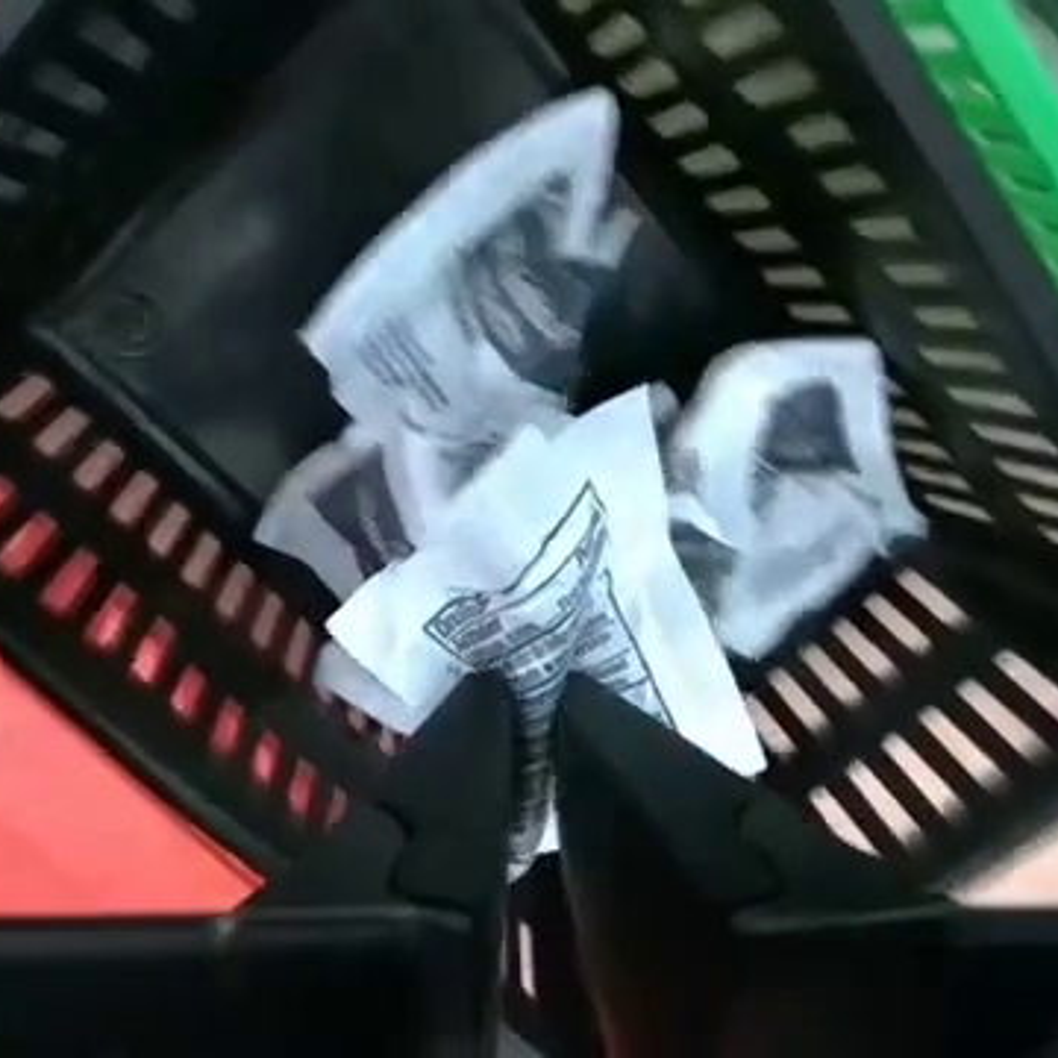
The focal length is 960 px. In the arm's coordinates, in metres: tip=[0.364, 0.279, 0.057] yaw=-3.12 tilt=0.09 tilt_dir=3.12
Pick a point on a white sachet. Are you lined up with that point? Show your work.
White sachet: at (559, 601)
Where the gripper would land: (469, 550)
Error right in the picture ≈ 0.003 m
Error up in the picture ≈ 0.014 m (measured in the arm's xy plane; from this camera angle, the point appears below the landing spot)
Picture right, in the arm's axes = (cos(yaw), sin(yaw)) = (cos(-3.12), sin(-3.12)) = (-1.000, -0.022)
Picture up, in the arm's axes = (-sin(yaw), cos(yaw)) = (0.022, -1.000)
Move = error right × picture right + error up × picture up = 0.003 × (-1.000, -0.022) + 0.014 × (0.022, -1.000) = (-0.003, -0.014) m
Target = tip + move = (0.364, 0.279) + (-0.003, -0.014) = (0.361, 0.265) m
Length of the move = √((-0.003)² + (-0.014)²) = 0.014 m
Lined up (within 0.02 m)? 0.014 < 0.02, so yes
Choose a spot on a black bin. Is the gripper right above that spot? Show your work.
Black bin: at (16, 295)
Where the gripper would land: (469, 550)
Error right in the picture ≈ -0.063 m
Error up in the picture ≈ 0.042 m
Picture right, in the arm's axes = (cos(yaw), sin(yaw)) = (cos(-3.12), sin(-3.12)) = (-1.000, -0.022)
Picture up, in the arm's axes = (-sin(yaw), cos(yaw)) = (0.022, -1.000)
Move = error right × picture right + error up × picture up = -0.063 × (-1.000, -0.022) + 0.042 × (0.022, -1.000) = (0.064, -0.041) m
Target = tip + move = (0.364, 0.279) + (0.064, -0.041) = (0.428, 0.238) m
Length of the move = √(0.064² + (-0.041)²) = 0.076 m
Lined up (within 0.02 m)? 0.076 ≥ 0.02, so no
